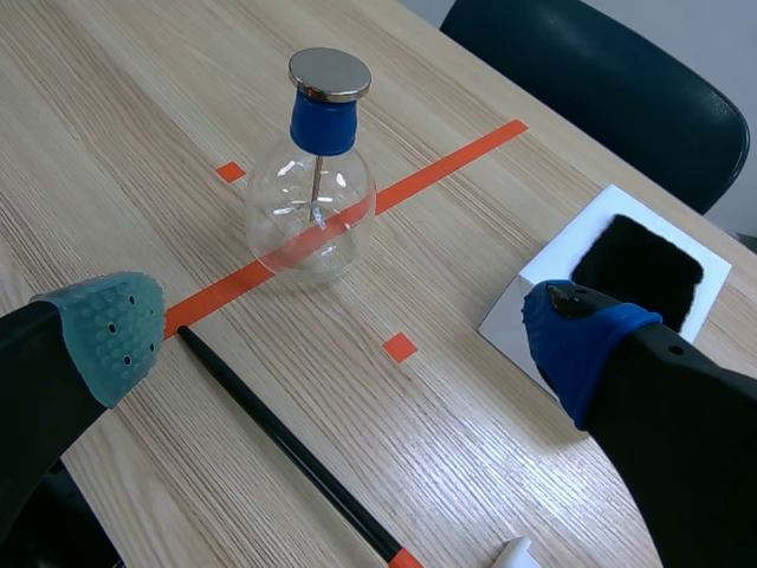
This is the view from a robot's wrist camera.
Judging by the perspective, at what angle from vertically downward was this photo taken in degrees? 36
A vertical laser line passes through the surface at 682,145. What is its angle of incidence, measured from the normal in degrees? 53
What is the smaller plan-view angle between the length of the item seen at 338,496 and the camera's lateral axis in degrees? 44
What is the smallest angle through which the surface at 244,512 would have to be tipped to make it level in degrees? 0
